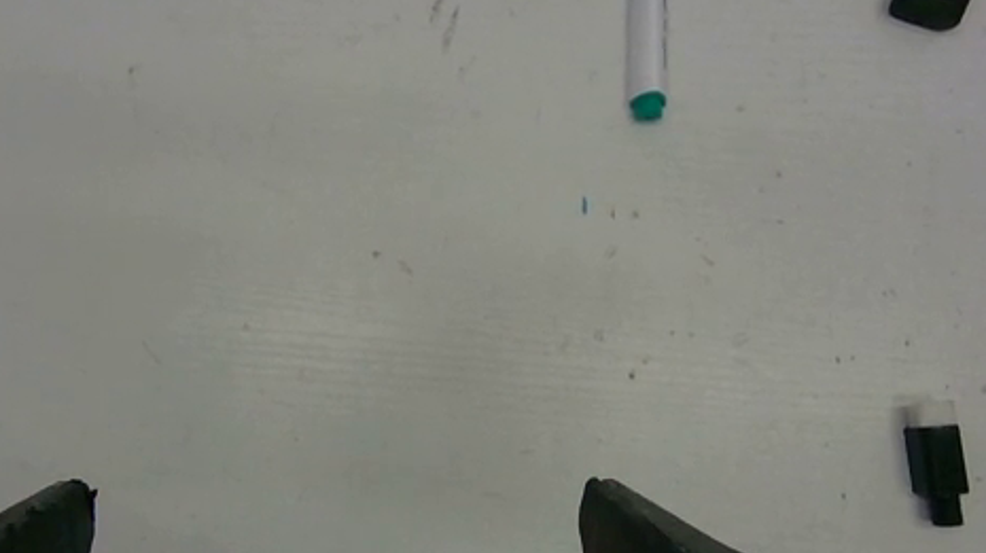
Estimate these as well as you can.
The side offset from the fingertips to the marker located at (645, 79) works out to 101 millimetres right.
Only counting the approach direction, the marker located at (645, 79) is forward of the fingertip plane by 193 millimetres.
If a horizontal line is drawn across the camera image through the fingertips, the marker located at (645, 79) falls above it.
